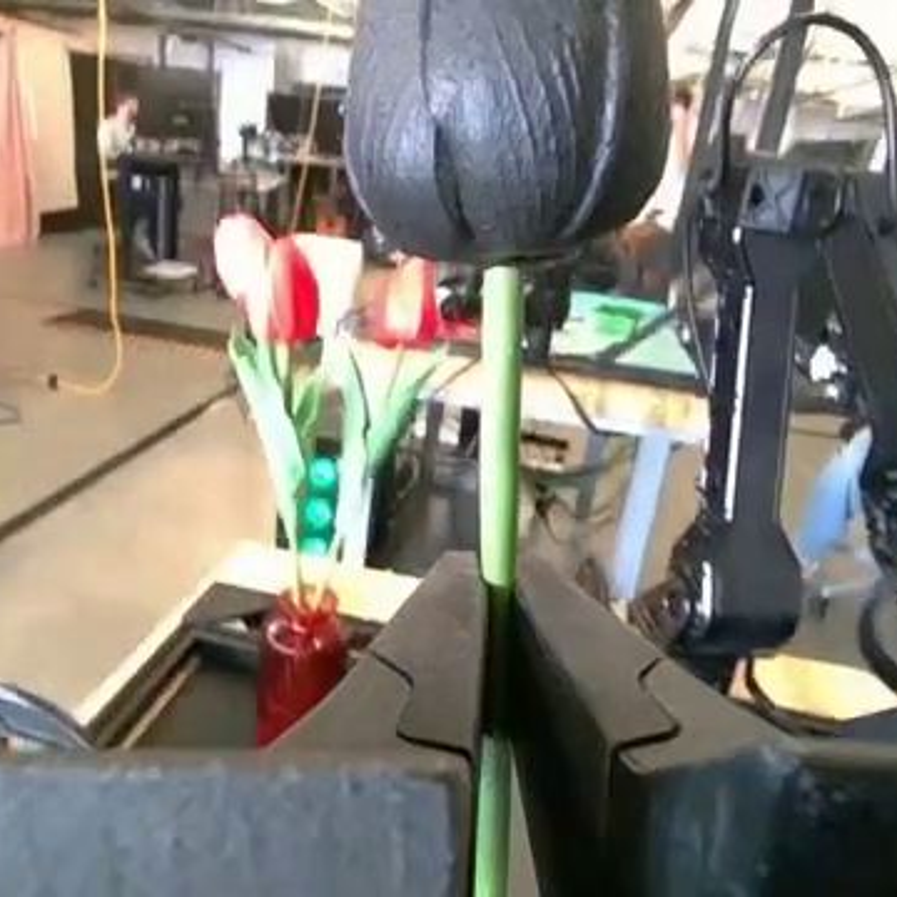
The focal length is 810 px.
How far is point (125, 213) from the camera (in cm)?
531.6
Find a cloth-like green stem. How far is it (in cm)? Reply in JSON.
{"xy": [502, 282], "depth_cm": 9.4}
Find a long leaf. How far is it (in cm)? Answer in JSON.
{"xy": [270, 412], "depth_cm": 38.8}
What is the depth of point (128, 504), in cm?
277.0
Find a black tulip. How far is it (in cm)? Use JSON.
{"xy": [507, 108], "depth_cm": 8.1}
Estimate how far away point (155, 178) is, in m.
5.212
